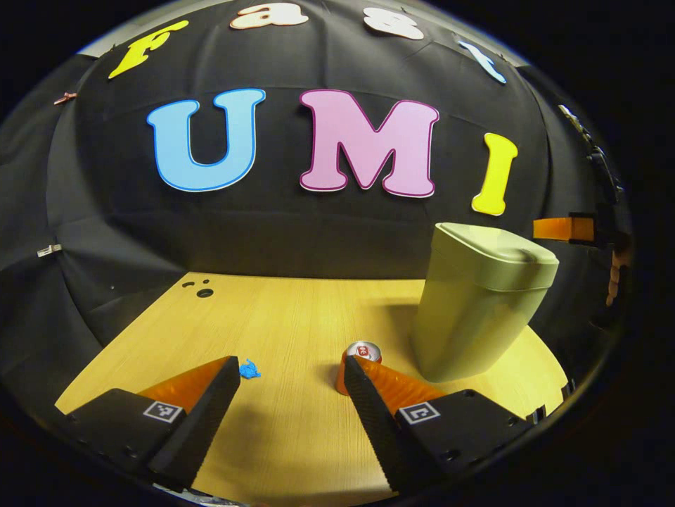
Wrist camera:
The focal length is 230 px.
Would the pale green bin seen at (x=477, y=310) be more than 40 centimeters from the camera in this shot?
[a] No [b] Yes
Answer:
a
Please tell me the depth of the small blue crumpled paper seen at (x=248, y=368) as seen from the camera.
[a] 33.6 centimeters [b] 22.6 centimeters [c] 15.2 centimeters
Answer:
a
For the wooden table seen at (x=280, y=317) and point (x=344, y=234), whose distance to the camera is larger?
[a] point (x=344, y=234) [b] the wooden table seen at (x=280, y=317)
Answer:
a
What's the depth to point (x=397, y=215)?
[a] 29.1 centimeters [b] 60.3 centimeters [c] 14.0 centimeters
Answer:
b
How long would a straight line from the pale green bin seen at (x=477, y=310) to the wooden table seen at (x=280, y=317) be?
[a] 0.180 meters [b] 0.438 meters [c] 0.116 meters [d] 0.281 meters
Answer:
b
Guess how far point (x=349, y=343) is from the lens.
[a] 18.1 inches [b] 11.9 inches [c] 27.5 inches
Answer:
a
